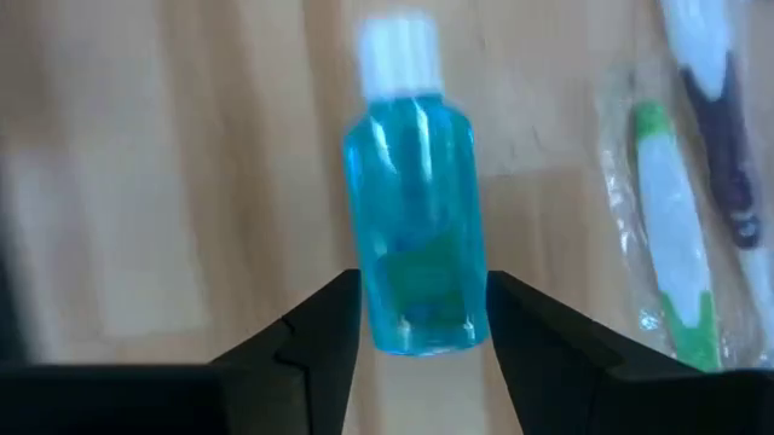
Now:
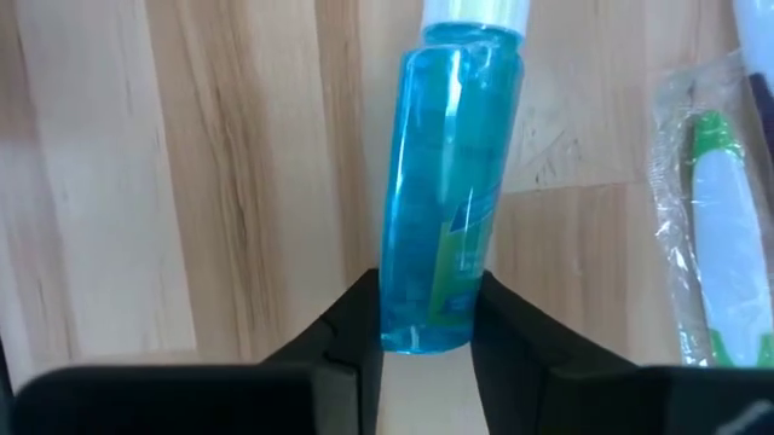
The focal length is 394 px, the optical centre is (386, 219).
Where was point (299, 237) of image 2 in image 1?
[297, 224]
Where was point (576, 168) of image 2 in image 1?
[536, 155]
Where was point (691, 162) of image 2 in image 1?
[634, 147]
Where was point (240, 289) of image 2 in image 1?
[246, 272]
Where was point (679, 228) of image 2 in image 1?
[628, 206]
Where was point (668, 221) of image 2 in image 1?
[618, 199]
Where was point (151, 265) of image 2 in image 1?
[167, 254]
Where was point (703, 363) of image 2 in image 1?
[656, 321]
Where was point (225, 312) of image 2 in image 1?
[234, 293]
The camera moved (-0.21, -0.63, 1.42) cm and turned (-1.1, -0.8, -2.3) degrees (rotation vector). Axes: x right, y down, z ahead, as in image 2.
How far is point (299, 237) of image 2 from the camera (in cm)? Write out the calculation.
In image 1: (297, 224)
Lens distortion: small
Corrected for the turn = (297, 224) rotated by (1.1, 0.8, 2.3) degrees = (303, 213)
Shift in y = 213 - 237 = -24 px
Pixels from centre = 213 - 219 = -6 px
Depth = (focal length * move down - pixels from centre * move ahead) / shift = (394 * (-0.63) - (-6) * 1.42) / (-24) = (-248.22 - (-8.52)) / (-24) = -239.7 / (-24) = 10.0 cm
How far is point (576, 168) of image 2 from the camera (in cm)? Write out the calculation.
In image 1: (536, 155)
Lens distortion: small
Corrected for the turn = (536, 155) rotated by (1.1, 0.8, 2.3) degrees = (545, 153)
Shift in x = 545 - 576 = -31 px
Pixels from centre = 545 - 386 = 159 px
Depth = (focal length * move right - pixels from centre * move ahead) / shift = (394 * (-0.21) - 159 * 1.42) / (-31) = (-82.74 - 225.78) / (-31) = -308.52 / (-31) = 10.0 cm
